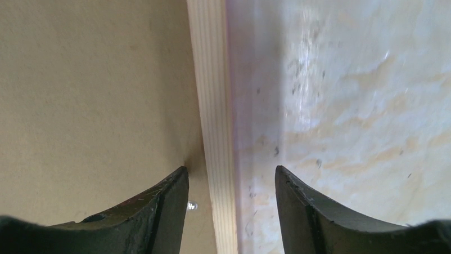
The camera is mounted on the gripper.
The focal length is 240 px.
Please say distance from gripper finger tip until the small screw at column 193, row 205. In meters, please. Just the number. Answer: 0.053
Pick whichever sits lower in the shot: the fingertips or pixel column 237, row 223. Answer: pixel column 237, row 223
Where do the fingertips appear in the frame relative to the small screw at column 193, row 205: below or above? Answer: above
